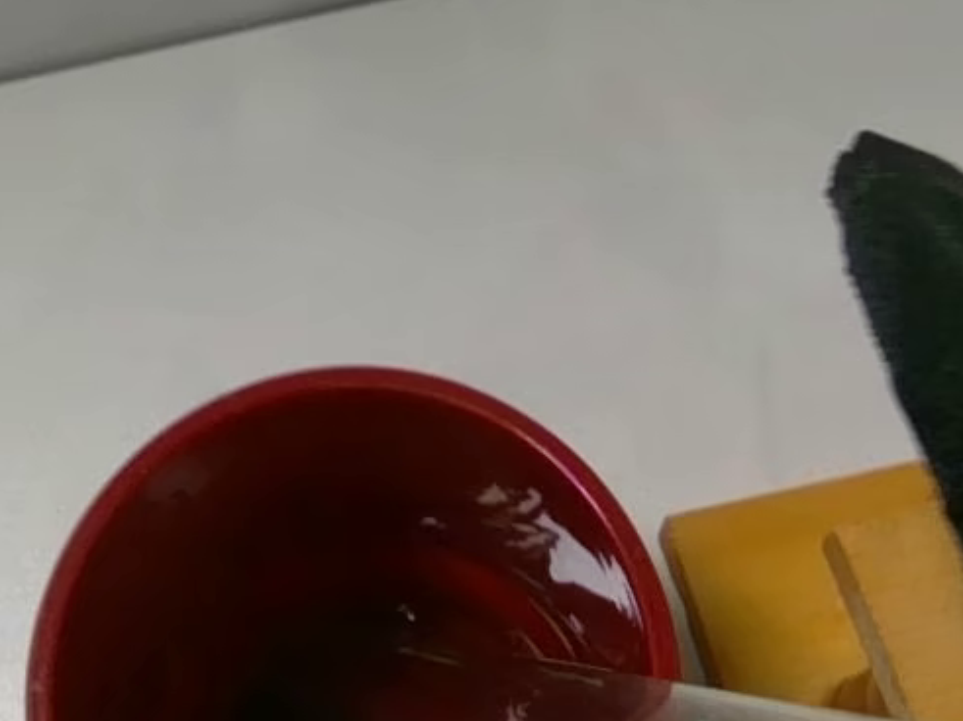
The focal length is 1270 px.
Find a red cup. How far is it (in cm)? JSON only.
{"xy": [355, 510], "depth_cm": 20.5}
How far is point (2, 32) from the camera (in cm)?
32.9
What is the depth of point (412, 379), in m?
0.176
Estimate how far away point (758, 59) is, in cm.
31.5
